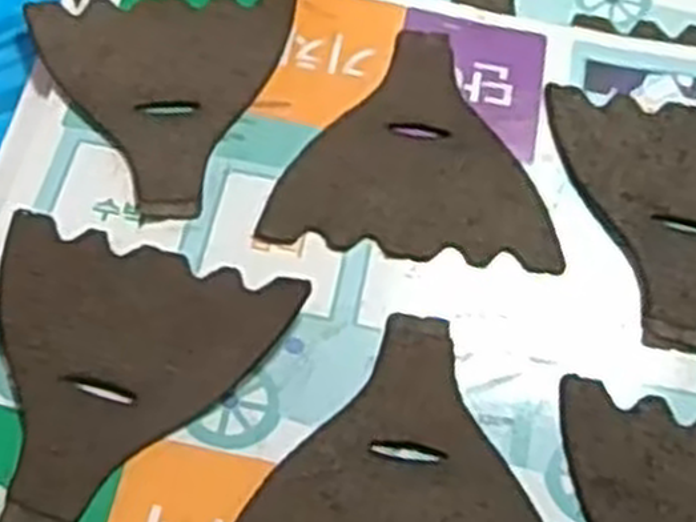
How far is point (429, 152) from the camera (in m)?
0.49
